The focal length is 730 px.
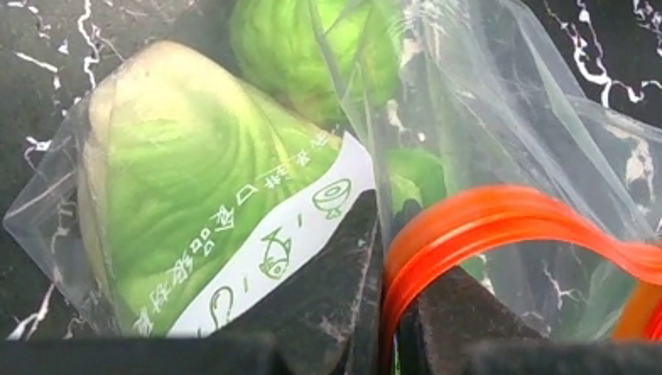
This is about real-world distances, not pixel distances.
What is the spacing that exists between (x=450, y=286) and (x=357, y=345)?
0.92 inches

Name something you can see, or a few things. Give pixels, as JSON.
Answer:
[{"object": "green ball", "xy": [314, 26]}, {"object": "pale-green cabbage", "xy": [178, 178]}]

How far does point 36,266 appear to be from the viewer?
334 millimetres

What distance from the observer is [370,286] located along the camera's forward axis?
0.097 metres

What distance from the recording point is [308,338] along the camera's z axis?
3.09 inches

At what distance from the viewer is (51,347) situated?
36mm

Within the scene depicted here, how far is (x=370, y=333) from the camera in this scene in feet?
0.263

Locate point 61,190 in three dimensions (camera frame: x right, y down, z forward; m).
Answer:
(-0.116, 0.000, 0.331)

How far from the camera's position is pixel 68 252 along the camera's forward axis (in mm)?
337

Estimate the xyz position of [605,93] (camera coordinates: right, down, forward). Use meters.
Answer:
(0.161, -0.054, 0.411)

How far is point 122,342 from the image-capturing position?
0.035 meters

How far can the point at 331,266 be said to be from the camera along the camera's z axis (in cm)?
10.2
